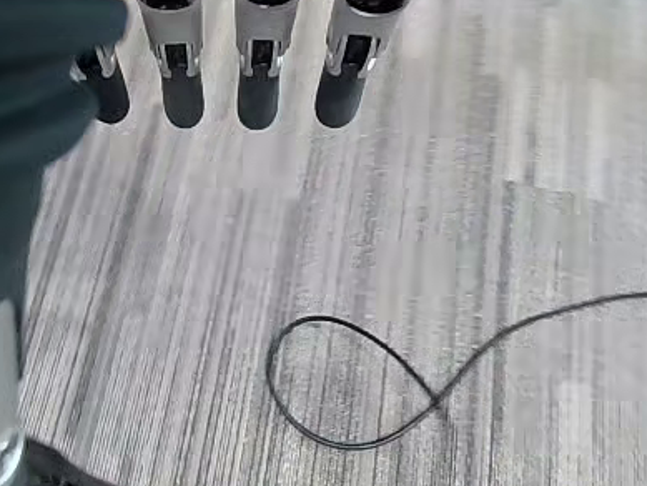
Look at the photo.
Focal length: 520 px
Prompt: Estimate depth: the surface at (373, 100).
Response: Its depth is about 63.2 centimetres.

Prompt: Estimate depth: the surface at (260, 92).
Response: Its depth is about 17.0 centimetres.

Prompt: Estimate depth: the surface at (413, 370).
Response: Its depth is about 57.0 centimetres.

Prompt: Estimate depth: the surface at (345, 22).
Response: Its depth is about 13.5 centimetres.

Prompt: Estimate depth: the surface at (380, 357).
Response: Its depth is about 56.4 centimetres.

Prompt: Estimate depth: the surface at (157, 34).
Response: Its depth is about 13.4 centimetres.

